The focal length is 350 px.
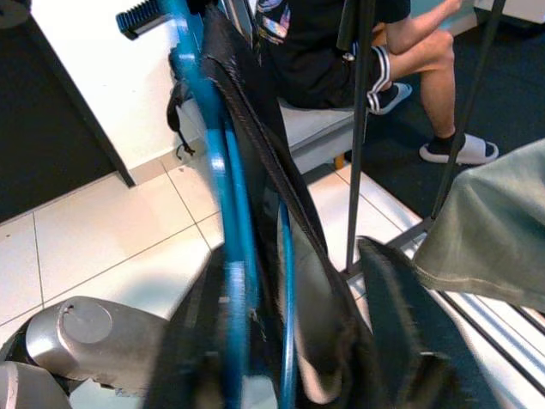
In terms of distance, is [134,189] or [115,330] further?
[134,189]

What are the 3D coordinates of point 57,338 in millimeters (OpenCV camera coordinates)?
(-191, 119, 306)

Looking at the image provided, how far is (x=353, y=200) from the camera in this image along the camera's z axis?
64.0 cm

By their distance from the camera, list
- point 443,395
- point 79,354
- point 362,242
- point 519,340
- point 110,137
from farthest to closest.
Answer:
1. point 110,137
2. point 519,340
3. point 79,354
4. point 362,242
5. point 443,395

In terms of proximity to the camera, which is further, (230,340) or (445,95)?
(445,95)

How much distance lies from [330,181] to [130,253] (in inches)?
28.46

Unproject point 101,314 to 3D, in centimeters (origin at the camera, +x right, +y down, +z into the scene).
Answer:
(-16.9, 10.8, 34.2)

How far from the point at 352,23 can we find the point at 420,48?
665 millimetres

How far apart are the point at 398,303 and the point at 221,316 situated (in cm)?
4.0

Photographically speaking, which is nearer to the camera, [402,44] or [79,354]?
[79,354]

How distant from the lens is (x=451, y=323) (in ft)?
0.248

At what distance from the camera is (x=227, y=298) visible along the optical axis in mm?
80

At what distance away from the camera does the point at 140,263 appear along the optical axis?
110.9 cm

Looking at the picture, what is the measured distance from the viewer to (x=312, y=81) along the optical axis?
0.949 meters

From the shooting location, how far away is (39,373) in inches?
11.25

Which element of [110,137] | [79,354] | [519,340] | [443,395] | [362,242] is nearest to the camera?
[443,395]

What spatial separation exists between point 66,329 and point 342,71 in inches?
34.77

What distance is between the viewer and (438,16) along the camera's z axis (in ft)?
2.885

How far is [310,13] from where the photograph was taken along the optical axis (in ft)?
2.794

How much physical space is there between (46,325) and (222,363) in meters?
0.320

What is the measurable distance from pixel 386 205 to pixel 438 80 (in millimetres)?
444

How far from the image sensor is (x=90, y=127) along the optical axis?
3.662 ft

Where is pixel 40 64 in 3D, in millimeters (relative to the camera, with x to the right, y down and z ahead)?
(-642, -386, 948)
